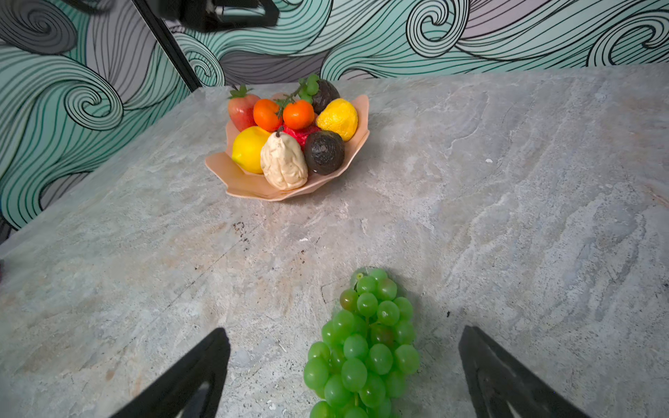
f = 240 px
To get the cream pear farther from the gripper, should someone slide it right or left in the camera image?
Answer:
left
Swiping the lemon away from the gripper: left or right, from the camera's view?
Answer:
left
